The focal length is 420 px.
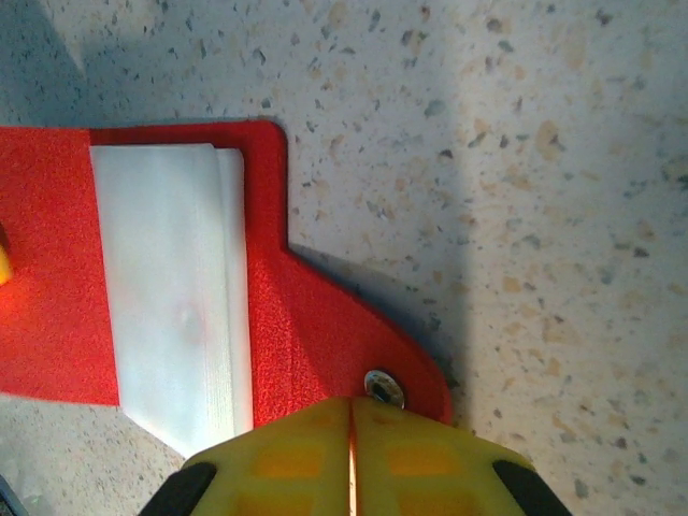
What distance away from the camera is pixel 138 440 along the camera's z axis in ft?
0.577

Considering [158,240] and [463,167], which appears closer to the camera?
[463,167]

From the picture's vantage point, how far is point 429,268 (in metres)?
0.079

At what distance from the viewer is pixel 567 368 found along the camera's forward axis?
0.067 meters

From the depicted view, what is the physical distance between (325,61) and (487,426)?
77mm

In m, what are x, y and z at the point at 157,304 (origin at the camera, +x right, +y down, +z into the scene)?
(-0.057, 0.013, 0.126)

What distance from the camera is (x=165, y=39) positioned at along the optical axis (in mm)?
116

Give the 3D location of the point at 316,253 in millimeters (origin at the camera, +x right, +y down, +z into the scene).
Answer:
(-7, -2, 95)

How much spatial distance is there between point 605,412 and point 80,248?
16.5 centimetres

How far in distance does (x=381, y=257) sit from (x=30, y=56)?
0.613 ft

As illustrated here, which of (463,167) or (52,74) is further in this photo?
(52,74)

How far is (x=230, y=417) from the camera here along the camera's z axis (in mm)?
117

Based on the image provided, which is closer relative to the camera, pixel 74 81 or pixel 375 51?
pixel 375 51

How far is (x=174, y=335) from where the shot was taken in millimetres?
124

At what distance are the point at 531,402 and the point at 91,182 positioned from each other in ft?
0.485

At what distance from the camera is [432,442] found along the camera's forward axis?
7.0cm

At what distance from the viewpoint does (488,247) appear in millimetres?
71
